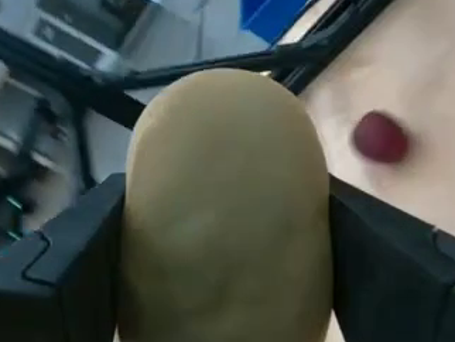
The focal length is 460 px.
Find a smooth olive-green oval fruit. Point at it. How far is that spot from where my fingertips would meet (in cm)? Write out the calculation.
Where the fingertips would meet: pixel (215, 190), depth: about 10.9 cm
Smooth olive-green oval fruit: pixel (228, 257), depth: about 8.3 cm
Forward = object depth - fingertip depth = 8.3 - 10.9 = -2.6 cm
Right of the fingertips: about 0.0 cm
Down from the fingertips: about 0.8 cm
Total distance = sqrt(forward^2 + right^2 + down^2) = sqrt((-2.6)^2 + 0.0^2 + 0.8^2) = 2.7 cm
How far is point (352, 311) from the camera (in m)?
0.082
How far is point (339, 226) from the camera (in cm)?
8.6
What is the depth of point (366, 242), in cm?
7.6
